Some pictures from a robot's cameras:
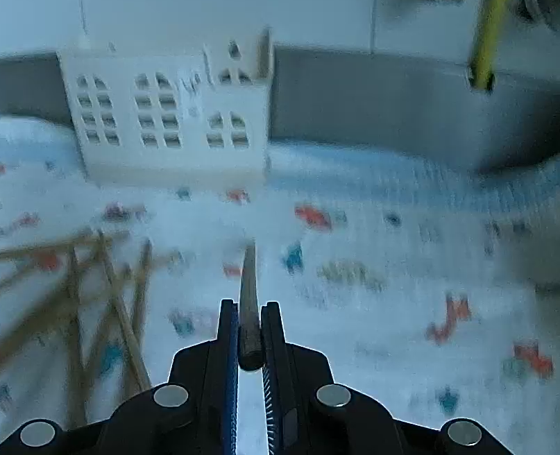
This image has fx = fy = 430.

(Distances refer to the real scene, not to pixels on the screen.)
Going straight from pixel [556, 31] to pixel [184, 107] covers 37.2cm.
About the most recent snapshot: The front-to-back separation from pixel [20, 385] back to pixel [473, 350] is 3.7cm.
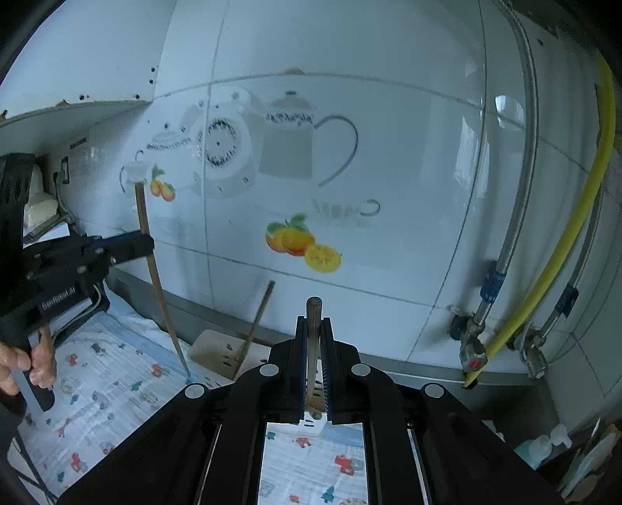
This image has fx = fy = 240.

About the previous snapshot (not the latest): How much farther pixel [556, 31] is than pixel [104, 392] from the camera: 9.9cm.
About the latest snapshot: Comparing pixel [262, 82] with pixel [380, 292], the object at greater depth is pixel [380, 292].
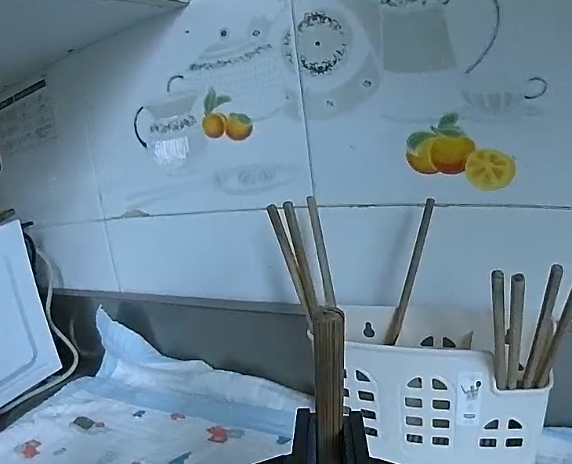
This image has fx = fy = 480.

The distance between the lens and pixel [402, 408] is 35.1cm.
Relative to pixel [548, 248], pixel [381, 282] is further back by 8.8cm.
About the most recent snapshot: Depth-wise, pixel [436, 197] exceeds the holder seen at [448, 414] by 9.1cm.
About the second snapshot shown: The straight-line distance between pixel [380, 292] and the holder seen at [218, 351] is 23.7cm.
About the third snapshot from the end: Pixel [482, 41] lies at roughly 37.8cm from the camera.
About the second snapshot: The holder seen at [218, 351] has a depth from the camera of 30.8cm.
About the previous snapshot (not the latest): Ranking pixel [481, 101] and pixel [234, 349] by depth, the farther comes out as pixel [234, 349].
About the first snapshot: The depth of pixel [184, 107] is 34.8cm.
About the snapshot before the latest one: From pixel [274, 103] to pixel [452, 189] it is 21.8cm.
